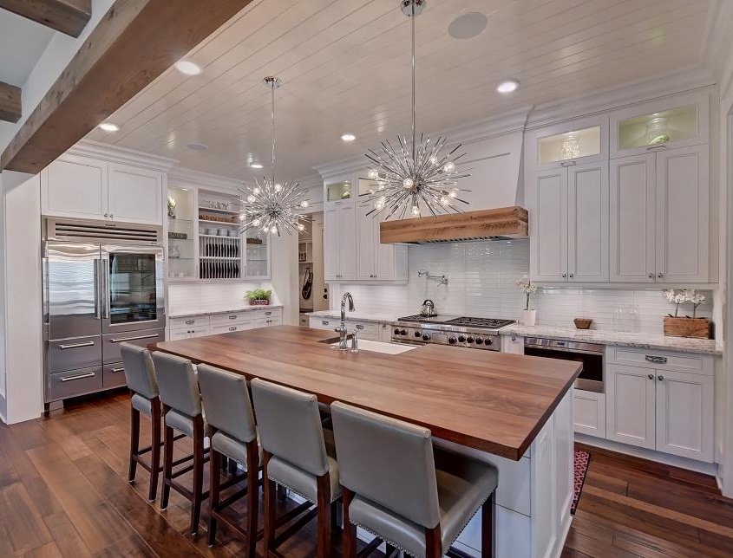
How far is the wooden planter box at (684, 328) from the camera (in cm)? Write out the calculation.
Opposite edges: (663, 325), (711, 328)
Physical size ≈ 38.0 cm
Size in the image = √((711 − 663)² + (328 − 325)²) = 48 px
Focal length ≈ 380 px
Distance from the camera = focal length × physical size ÷ size in the image = 380 × 38.0 ÷ 48 = 300.8 cm
